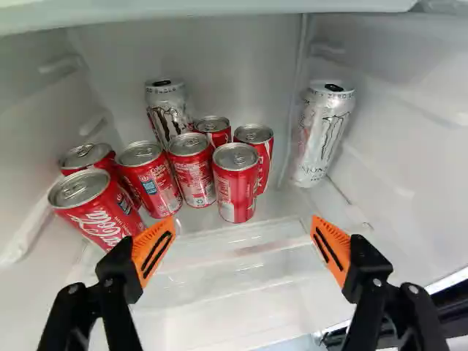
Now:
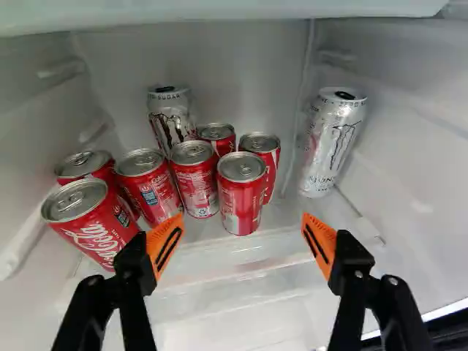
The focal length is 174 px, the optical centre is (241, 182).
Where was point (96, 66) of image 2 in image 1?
[94, 62]
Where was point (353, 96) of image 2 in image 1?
[341, 88]
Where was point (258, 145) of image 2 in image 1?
[252, 137]
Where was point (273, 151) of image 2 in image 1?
[266, 141]
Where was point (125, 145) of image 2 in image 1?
[124, 137]
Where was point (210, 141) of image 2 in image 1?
[206, 133]
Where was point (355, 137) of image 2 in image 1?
[343, 127]
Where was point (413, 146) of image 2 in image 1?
[397, 135]
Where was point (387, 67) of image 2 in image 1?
[374, 60]
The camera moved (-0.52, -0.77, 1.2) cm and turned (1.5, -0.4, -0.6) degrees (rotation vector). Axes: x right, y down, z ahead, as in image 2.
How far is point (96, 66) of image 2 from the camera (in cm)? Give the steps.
Same point in image 1: (94, 62)
Lens distortion: small
Without the rotation = (94, 62) rotated by (-1.5, 0.4, 0.6) degrees = (100, 68)
Disparity in x = 100 - 96 = 4 px, too small to triangulate
Estimated depth ≈ 27.3 cm
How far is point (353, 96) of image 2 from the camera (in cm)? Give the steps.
Same point in image 1: (341, 88)
Lens distortion: small
Without the rotation = (341, 88) rotated by (-1.5, 0.4, 0.6) degrees = (342, 94)
Disparity in x = 342 - 353 = -11 px
Pixels from centre = 342 - 241 = 101 px
Depth = (focal length * move right - pixels from centre * move ahead) / disparity = (174 * (-0.52) - 101 * 1.2) / (-11) = (-90.48 - 121.2) / (-11) = -211.68 / (-11) = 19.2 cm
